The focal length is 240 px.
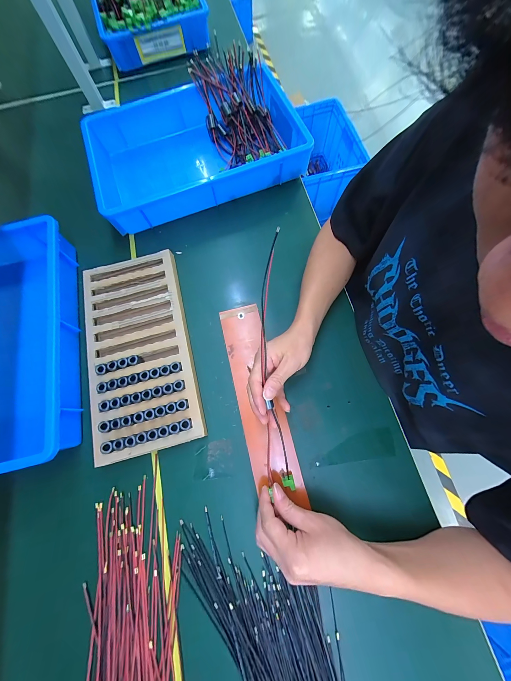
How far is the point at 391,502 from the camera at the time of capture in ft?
1.173

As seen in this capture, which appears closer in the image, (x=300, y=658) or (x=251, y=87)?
(x=300, y=658)

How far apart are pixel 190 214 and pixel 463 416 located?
0.576 metres

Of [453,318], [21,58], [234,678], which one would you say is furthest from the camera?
[21,58]

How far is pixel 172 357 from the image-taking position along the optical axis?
0.418 meters

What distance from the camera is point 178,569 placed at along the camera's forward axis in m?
0.345

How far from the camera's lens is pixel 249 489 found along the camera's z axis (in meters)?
0.379

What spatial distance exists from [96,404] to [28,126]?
0.753 meters

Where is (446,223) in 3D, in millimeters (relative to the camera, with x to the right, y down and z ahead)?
(184, -112, 232)

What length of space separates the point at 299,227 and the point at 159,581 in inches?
25.80

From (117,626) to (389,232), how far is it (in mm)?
638

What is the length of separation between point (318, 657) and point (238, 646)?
0.336 ft

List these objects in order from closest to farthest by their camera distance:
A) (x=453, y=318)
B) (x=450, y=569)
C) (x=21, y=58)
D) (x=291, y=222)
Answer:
(x=453, y=318), (x=450, y=569), (x=291, y=222), (x=21, y=58)

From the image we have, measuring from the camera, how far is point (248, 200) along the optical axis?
53.8 centimetres

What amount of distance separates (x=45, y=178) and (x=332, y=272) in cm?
85.6

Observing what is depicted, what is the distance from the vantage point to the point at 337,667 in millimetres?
307

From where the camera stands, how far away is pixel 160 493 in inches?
14.87

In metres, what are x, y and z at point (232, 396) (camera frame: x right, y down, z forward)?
(-0.041, 0.097, 0.421)

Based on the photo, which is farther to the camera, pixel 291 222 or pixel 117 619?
pixel 291 222

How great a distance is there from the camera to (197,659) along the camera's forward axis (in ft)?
1.025

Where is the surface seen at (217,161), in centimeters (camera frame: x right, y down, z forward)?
(-8.8, -42.1, 56.6)

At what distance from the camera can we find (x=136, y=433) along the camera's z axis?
1.264 feet

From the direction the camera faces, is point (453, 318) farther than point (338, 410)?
No
